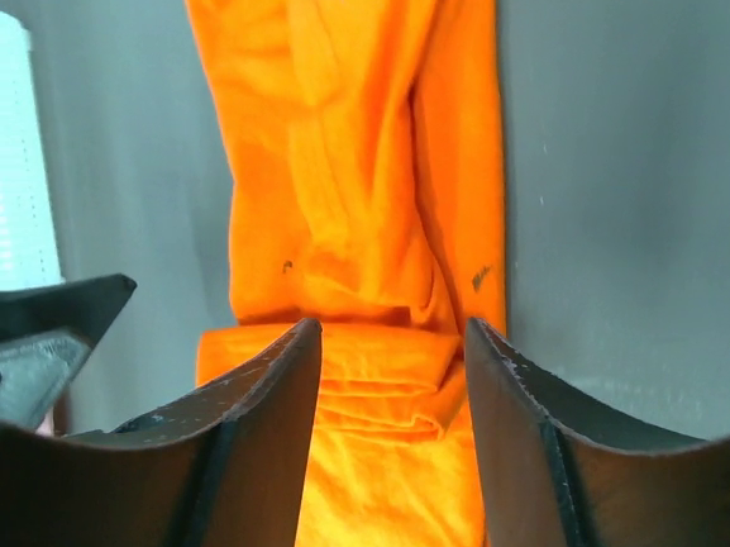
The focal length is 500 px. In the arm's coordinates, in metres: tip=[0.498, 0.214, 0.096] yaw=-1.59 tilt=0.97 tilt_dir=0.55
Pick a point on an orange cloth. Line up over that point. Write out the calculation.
Orange cloth: pixel (349, 61)
Spot straight below the gripper: (492, 298)
Gap right in the image ≈ -0.053 m
Gap up in the image ≈ 0.094 m
Image right, in the arm's axes = (cos(yaw), sin(yaw)) = (cos(-1.59), sin(-1.59)) = (-0.019, -1.000)
Image up, in the arm's axes = (-sin(yaw), cos(yaw)) = (1.000, -0.019)
Move = gap right × image right + gap up × image up = -0.053 × (-0.019, -1.000) + 0.094 × (1.000, -0.019) = (0.095, 0.051) m
New position = tip + move = (0.498, 0.214) + (0.095, 0.051) = (0.593, 0.265) m
Length of the move = √(0.095² + 0.051²) = 0.108 m
Lined up to begin with (within 0.02 m)? 0.108 ≥ 0.02, so no
